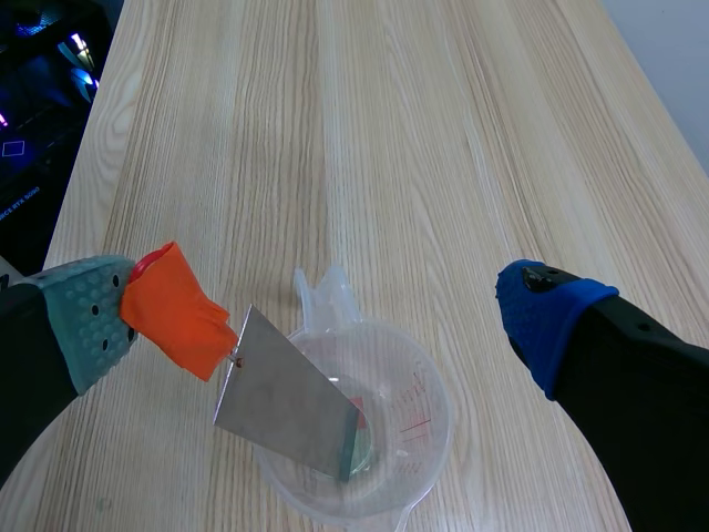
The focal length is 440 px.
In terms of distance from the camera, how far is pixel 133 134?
363 millimetres

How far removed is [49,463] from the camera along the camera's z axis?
241 millimetres

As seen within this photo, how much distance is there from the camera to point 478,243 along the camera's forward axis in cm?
35.6

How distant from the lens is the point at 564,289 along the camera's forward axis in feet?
0.295

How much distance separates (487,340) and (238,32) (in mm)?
393

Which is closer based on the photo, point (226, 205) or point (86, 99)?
point (226, 205)

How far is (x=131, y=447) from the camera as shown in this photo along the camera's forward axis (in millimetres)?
251

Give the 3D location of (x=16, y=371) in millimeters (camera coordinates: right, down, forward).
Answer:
(-63, 20, 78)

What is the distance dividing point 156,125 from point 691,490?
0.412 metres

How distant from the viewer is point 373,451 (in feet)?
0.875

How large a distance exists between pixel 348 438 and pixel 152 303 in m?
0.179

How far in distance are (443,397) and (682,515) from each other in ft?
0.478

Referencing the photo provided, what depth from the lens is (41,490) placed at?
235mm

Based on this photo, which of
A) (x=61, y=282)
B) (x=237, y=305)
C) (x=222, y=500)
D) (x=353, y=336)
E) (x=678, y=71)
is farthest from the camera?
(x=678, y=71)

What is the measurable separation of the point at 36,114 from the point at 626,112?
1.127 meters

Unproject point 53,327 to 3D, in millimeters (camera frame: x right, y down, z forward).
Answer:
(-60, 12, 84)

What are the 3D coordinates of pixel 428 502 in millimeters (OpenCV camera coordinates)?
(40, 143, 257)

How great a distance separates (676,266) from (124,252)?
44.9cm

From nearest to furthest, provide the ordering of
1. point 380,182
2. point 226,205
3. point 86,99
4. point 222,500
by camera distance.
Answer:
point 222,500
point 226,205
point 380,182
point 86,99

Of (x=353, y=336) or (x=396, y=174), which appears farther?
(x=396, y=174)

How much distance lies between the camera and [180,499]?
24.1cm

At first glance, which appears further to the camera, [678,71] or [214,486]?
[678,71]

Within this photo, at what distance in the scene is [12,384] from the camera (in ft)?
0.253
